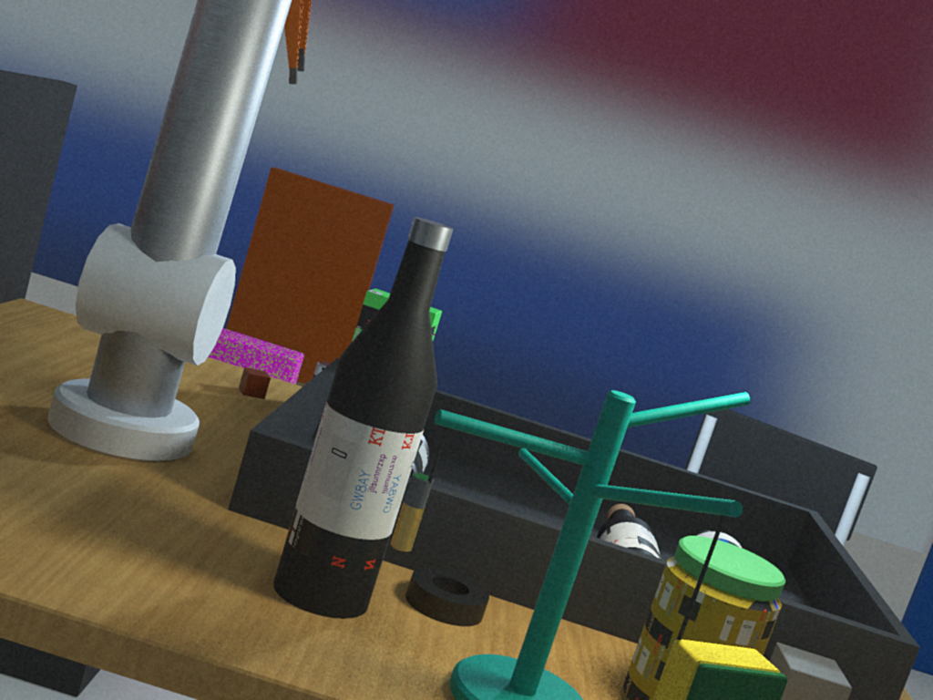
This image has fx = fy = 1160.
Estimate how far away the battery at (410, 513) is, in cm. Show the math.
Real size ~ 5.3 cm
Opposite edges: (399, 550), (423, 474)
Size in the image = sqrt((423 - 399)**2 + (550 - 474)**2) = 80 px
Depth = focal length * real size / size in the image = 1160 * 5.3 / 80 = 76.8 cm
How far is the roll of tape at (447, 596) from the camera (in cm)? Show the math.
Real size ~ 6.4 cm
Opposite edges: (409, 584), (484, 609)
Size in the image = sqrt((484 - 409)**2 + (609 - 584)**2) = 79 px
Depth = focal length * real size / size in the image = 1160 * 6.4 / 79 = 94.0 cm
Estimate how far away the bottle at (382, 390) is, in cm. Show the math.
Real size ~ 30.3 cm
Opposite edges: (316, 613), (433, 221)
Size in the image = sqrt((433 - 316)**2 + (613 - 221)**2) = 409 px
Depth = focal length * real size / size in the image = 1160 * 30.3 / 409 = 85.9 cm
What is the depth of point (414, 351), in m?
0.846
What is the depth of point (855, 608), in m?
1.126
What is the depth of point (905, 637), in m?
1.002
